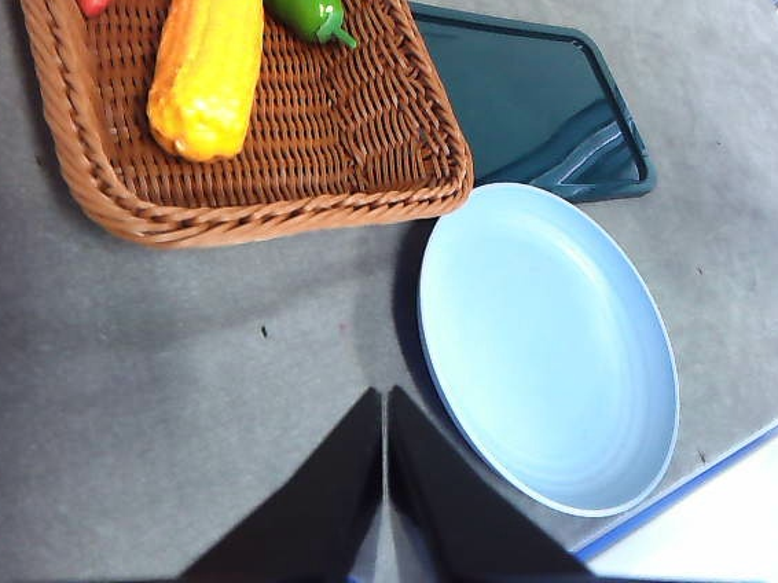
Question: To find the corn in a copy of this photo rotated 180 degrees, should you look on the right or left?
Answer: Right.

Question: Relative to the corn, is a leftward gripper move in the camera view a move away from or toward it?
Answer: Toward.

